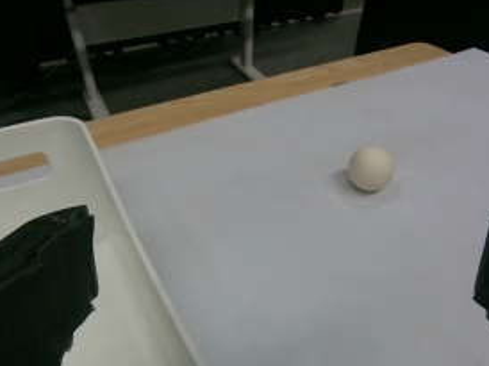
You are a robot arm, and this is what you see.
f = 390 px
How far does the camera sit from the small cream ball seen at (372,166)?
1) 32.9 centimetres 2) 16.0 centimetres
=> 1
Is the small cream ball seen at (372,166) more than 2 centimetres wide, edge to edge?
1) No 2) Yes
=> 2
